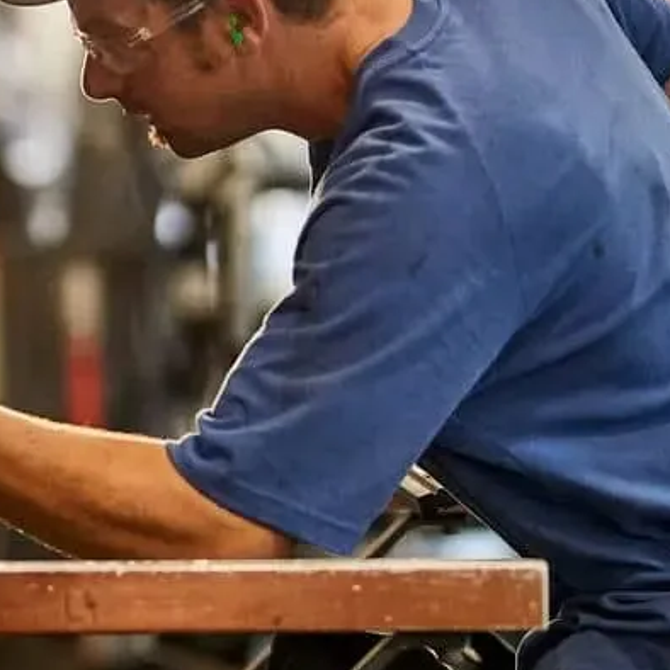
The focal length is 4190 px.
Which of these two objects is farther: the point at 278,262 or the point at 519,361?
the point at 278,262

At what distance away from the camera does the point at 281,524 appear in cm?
273

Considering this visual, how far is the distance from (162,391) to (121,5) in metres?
7.03

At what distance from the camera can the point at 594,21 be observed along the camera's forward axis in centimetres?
301

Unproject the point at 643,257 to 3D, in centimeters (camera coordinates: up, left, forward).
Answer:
(5, -21, 286)

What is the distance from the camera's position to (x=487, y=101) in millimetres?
2798

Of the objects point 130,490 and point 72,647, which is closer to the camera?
point 130,490

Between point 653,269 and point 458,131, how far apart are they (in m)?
0.20

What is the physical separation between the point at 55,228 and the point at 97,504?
7.52 m

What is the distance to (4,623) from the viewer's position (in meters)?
2.66

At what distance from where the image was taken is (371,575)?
2.71 m

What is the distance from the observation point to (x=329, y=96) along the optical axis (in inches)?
119

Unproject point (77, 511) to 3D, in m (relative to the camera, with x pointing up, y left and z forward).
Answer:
(-0.12, 0.17, 2.81)

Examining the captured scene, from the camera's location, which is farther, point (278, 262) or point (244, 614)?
point (278, 262)

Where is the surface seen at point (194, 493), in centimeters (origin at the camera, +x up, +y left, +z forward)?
(-10, 9, 276)

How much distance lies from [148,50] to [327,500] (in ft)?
1.50

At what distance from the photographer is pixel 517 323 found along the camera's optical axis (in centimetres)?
279

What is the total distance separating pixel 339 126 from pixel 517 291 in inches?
13.6

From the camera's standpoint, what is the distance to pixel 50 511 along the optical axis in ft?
9.27

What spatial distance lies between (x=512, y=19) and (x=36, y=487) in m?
0.47

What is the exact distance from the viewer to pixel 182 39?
3.02 metres
